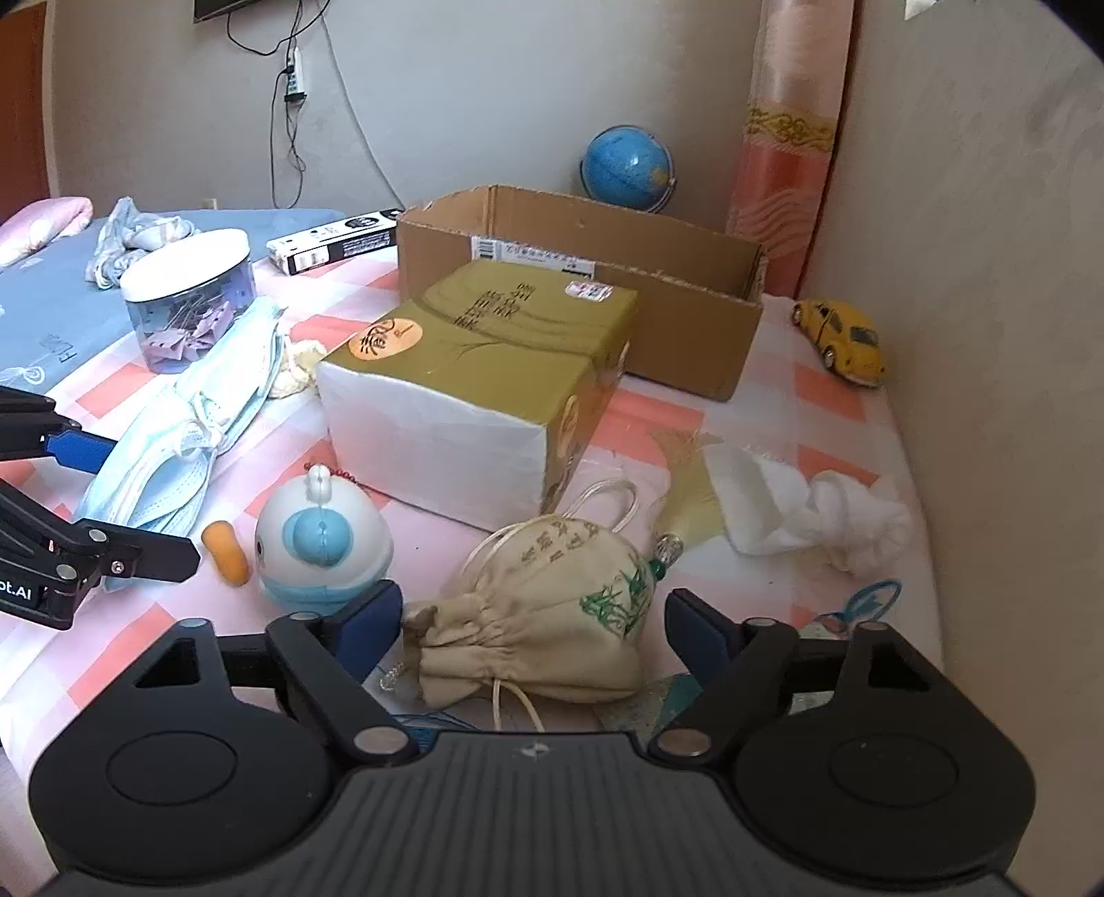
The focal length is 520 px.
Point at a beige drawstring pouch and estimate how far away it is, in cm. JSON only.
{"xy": [553, 608], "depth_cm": 13.9}
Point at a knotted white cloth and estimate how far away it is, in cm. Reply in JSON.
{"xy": [815, 511], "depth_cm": 17.7}
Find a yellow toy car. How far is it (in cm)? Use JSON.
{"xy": [842, 339], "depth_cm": 32.1}
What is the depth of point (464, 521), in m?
0.200
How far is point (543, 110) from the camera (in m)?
1.054
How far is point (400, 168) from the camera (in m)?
1.275
